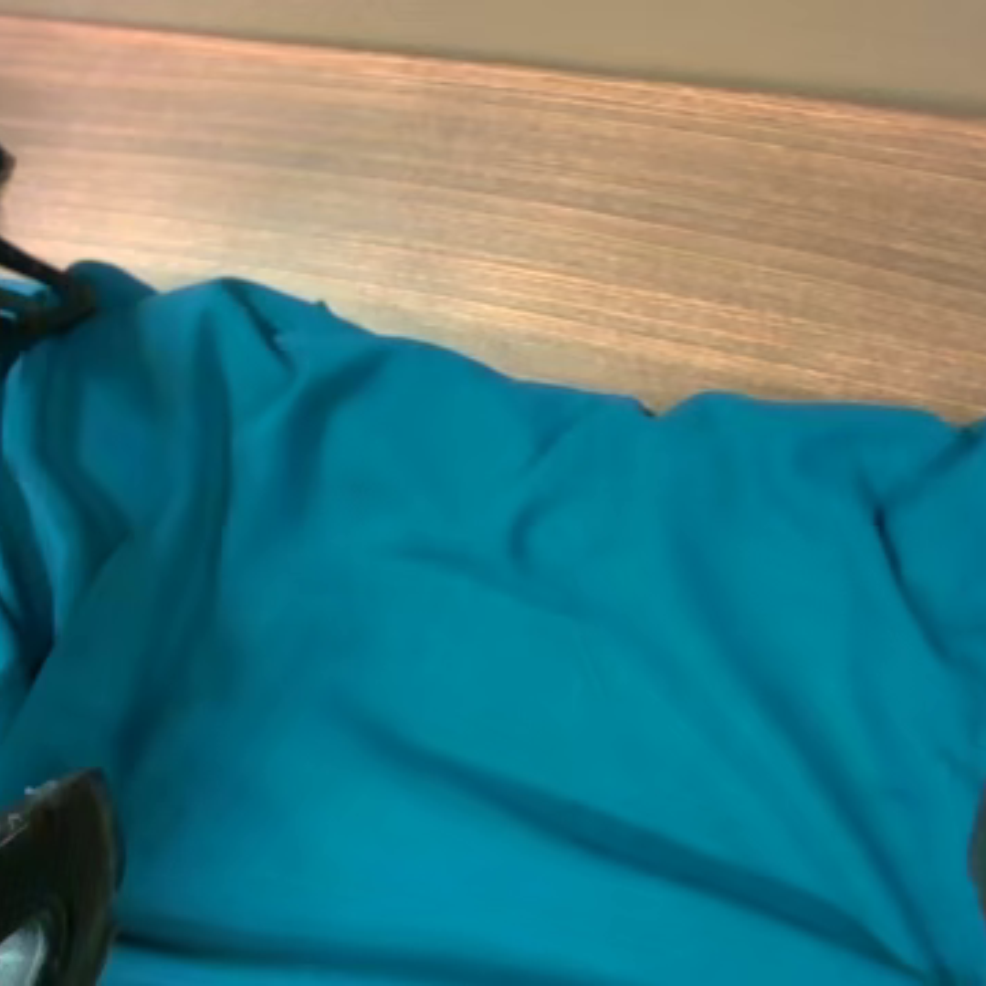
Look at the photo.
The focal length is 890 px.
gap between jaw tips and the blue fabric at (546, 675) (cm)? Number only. 30.9
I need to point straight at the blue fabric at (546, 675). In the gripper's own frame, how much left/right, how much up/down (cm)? left 0.9 and down 17.0
